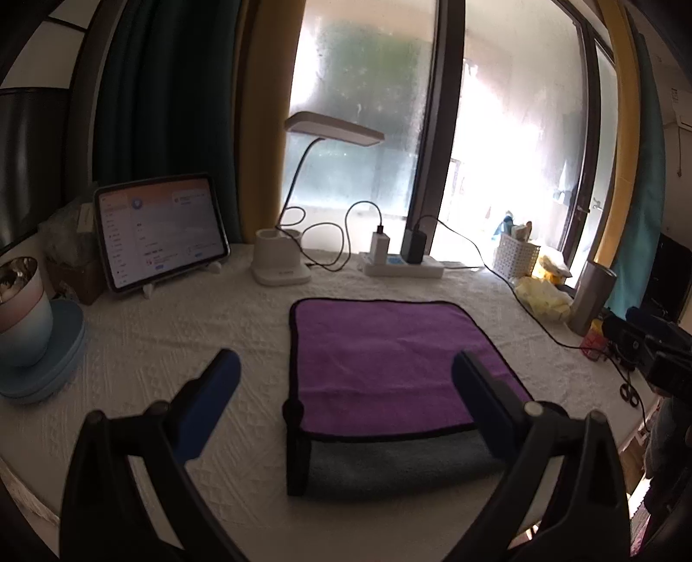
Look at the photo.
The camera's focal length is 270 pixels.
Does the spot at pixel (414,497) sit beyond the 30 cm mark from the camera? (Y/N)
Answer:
N
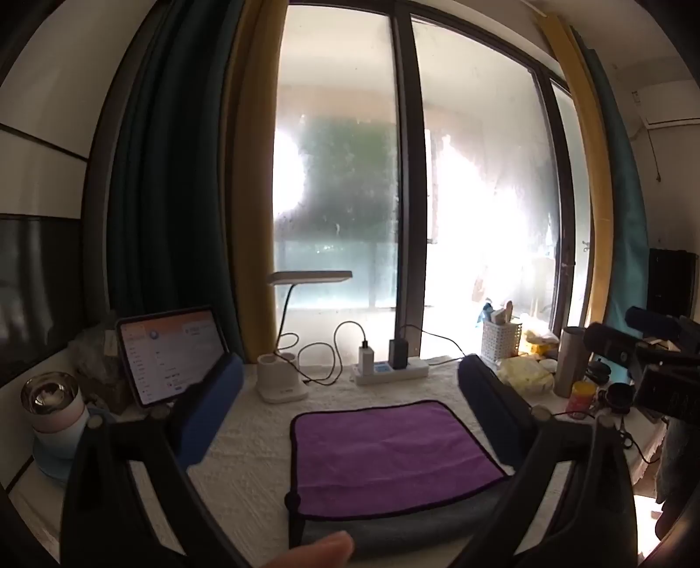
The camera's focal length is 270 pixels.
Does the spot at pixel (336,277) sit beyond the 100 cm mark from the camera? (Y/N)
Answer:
N
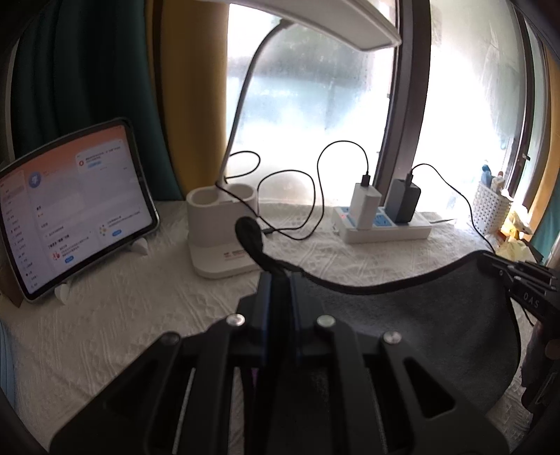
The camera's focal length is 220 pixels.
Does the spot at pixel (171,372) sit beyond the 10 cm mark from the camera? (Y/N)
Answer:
N
